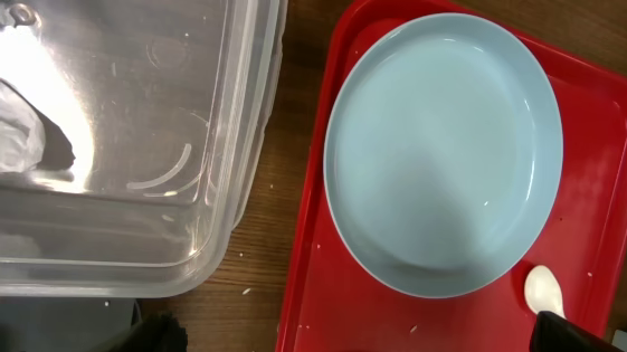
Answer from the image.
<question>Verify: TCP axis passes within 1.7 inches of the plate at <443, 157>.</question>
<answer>no</answer>
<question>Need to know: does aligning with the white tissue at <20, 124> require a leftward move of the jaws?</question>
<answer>yes</answer>
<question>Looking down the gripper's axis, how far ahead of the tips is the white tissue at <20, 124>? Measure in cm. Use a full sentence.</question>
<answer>In the gripper's forward direction, the gap from the tips to the white tissue at <20, 124> measures 9.8 centimetres.</answer>
